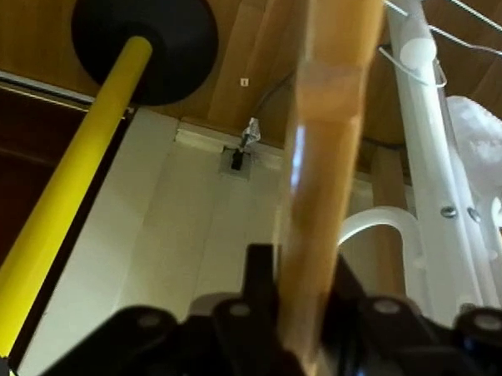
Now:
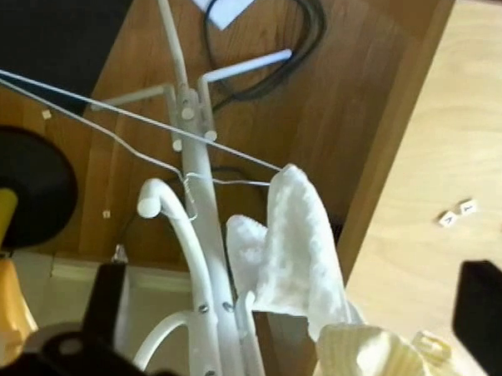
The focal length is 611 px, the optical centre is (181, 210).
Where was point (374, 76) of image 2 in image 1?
out of view
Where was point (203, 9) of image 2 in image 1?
out of view
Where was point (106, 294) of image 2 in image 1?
on the gripper
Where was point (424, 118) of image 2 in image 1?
out of view
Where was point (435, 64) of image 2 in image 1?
out of view
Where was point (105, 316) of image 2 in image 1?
on the gripper
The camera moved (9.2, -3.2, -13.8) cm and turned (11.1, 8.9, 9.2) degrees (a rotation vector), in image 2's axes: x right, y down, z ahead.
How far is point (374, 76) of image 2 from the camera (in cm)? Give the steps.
Match in image 1: out of view, so can't triangulate
Estimated depth: about 147.1 cm
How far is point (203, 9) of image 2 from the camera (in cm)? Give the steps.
Match in image 1: out of view, so can't triangulate
Estimated depth: about 136.9 cm
